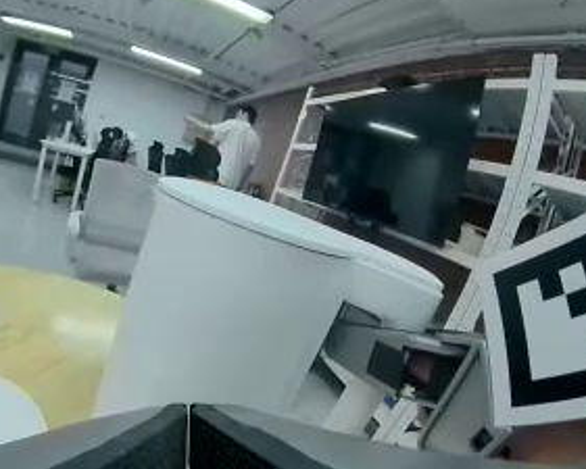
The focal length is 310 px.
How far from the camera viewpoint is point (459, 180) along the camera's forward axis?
50.20 inches

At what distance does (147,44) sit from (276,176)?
3.106 metres

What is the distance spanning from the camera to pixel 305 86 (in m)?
4.299

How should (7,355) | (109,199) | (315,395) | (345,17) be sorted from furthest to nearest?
1. (345,17)
2. (315,395)
3. (109,199)
4. (7,355)

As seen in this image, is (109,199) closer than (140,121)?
Yes

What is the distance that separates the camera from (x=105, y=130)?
11.500 ft

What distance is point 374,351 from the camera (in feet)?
0.581

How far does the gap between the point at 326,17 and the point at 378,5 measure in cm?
66.4

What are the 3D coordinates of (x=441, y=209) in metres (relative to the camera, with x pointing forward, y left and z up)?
(1.335, -0.613, 0.103)

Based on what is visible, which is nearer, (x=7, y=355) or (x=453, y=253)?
(x=7, y=355)

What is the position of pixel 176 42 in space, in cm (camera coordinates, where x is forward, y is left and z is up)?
(458.3, 173.9, 326.2)

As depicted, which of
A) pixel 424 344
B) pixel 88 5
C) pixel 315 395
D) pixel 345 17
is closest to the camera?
pixel 424 344

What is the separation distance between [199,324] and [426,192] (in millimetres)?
1435

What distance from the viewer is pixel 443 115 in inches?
54.31

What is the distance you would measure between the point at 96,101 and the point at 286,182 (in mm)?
3687

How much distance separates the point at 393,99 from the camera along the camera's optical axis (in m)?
1.679

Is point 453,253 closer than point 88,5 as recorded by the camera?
Yes

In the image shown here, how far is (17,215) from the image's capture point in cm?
221.6

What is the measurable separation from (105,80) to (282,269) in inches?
226.90

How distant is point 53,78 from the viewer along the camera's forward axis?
3914 mm

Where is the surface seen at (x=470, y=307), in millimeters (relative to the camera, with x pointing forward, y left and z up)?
(1362, -779, -299)

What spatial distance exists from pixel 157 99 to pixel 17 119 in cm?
247.2

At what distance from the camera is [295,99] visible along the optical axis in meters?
4.454
